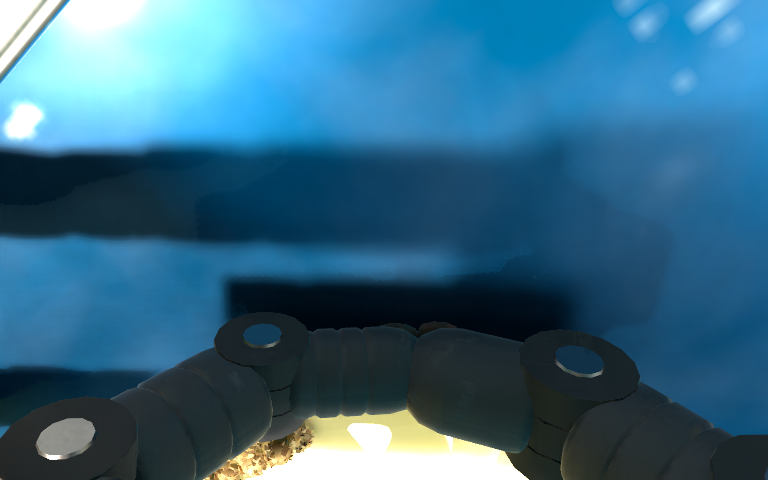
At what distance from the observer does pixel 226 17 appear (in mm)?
100

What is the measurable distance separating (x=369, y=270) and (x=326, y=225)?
0.01 meters

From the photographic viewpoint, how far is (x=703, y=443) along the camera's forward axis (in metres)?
0.09

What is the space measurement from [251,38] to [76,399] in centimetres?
5.9

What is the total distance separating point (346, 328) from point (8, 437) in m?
0.05

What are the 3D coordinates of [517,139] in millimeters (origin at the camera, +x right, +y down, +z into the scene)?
(22, -16, 106)

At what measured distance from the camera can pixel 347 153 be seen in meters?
0.11

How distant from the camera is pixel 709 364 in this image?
4.87 inches

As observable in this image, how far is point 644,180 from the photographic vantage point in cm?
10.8

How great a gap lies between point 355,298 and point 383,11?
5.1cm

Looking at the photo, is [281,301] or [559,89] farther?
[281,301]

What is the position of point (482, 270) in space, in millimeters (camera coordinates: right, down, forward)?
(18, 5, 117)

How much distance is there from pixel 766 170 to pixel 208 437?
0.10 m

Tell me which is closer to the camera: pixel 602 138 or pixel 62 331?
pixel 602 138

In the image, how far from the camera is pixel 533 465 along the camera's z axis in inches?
4.23

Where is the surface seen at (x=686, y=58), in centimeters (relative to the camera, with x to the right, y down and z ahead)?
(4.6, -2.8, 9.9)

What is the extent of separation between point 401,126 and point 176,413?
5.6cm

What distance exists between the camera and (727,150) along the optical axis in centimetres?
10.5

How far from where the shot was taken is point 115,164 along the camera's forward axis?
0.368ft

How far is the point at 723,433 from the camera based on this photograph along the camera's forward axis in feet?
0.31

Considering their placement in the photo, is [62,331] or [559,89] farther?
[62,331]
